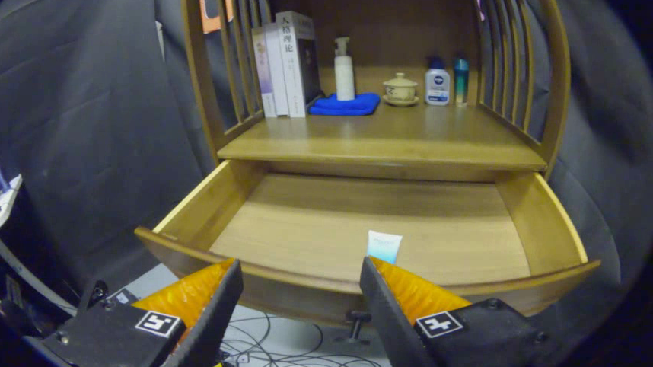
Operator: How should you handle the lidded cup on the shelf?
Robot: Gently, keeping it upright and its lid on
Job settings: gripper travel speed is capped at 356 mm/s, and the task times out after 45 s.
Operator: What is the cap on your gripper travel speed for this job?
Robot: 356 mm/s
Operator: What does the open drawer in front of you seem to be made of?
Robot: Wood
Operator: Tell me the distance between the camera and the folded blue cloth at column 345, row 105.
Robot: The camera is 509 mm from the folded blue cloth at column 345, row 105.
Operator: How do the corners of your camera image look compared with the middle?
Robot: Darker, with black vignetting
Operator: Give me the range from the camera to the saucer at column 400, row 103.
Robot: 532 mm.
Operator: Can you see whether the white pump bottle at column 343, row 69 or the spot at column 383, row 143 is farther from the camera?
Robot: I think the white pump bottle.
